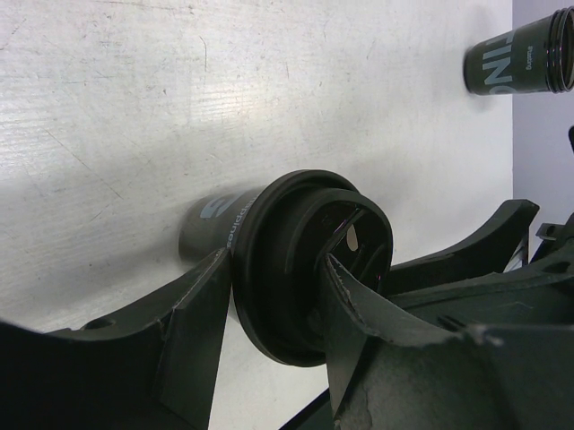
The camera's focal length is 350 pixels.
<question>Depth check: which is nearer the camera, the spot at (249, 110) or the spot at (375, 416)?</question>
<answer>The spot at (375, 416).</answer>
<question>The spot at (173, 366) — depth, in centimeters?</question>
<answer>7.8 centimeters.</answer>
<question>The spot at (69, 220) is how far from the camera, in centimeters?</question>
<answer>17.8 centimeters.</answer>
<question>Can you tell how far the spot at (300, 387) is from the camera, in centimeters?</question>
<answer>30.3 centimeters.</answer>
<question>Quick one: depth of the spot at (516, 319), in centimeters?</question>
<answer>14.4 centimeters.</answer>
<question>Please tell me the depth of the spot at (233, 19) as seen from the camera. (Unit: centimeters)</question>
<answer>22.9 centimeters.</answer>
